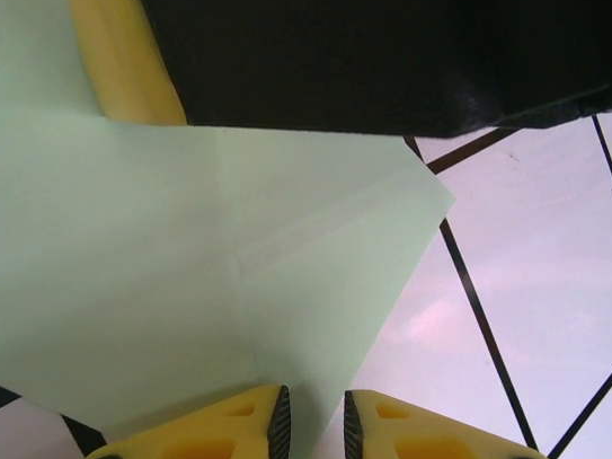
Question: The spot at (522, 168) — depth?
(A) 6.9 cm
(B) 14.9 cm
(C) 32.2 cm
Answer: (B) 14.9 cm

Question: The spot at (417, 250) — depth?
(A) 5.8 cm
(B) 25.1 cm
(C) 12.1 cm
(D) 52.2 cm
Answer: (C) 12.1 cm

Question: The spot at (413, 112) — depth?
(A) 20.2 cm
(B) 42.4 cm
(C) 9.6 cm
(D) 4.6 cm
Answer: (D) 4.6 cm

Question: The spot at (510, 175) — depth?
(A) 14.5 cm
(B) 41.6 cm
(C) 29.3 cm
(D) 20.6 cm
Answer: (A) 14.5 cm

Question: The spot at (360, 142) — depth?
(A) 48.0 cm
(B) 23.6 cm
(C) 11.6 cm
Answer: (C) 11.6 cm

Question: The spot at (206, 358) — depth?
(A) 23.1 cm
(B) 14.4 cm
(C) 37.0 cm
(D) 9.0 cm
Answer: (D) 9.0 cm

